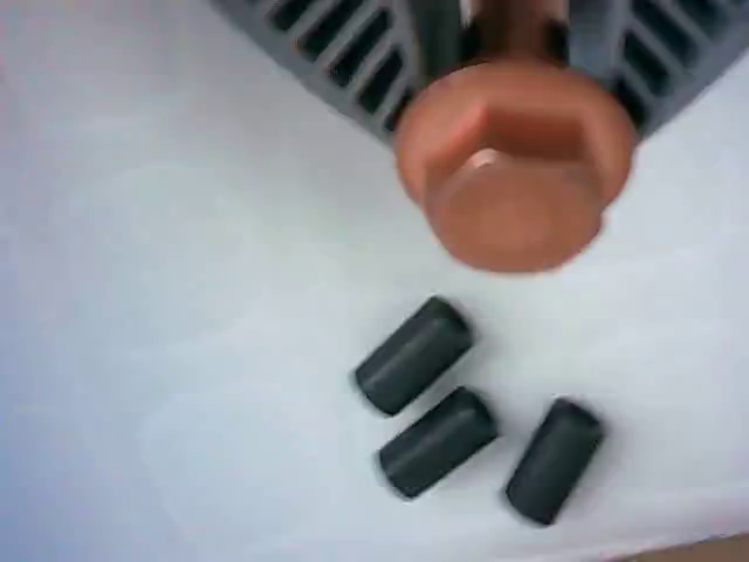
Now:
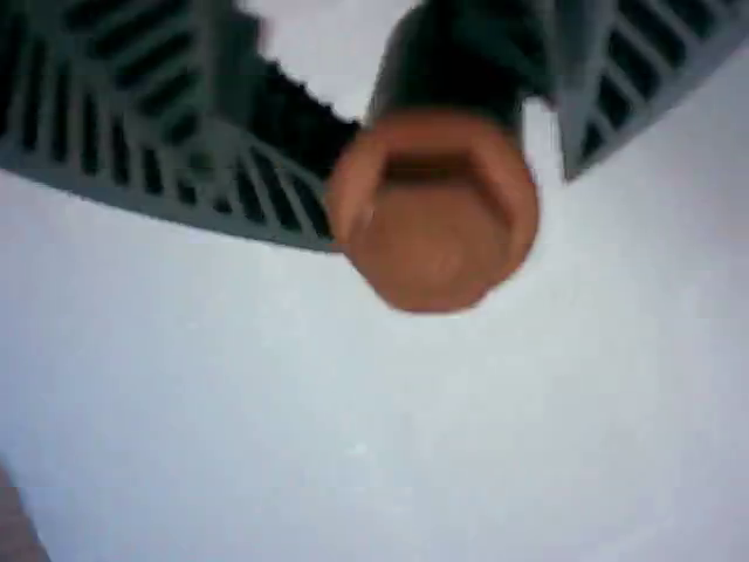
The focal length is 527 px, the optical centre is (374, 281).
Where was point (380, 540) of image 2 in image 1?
out of view
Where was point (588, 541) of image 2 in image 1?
out of view
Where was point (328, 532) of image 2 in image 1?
out of view
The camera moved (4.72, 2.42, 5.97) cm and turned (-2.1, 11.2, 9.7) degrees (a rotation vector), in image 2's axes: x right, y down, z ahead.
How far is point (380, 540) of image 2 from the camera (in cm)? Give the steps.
In image 1: out of view, so can't triangulate
Depth ~ 23.2 cm
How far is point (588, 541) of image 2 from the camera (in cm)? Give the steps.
In image 1: out of view, so can't triangulate
Depth ~ 25.0 cm
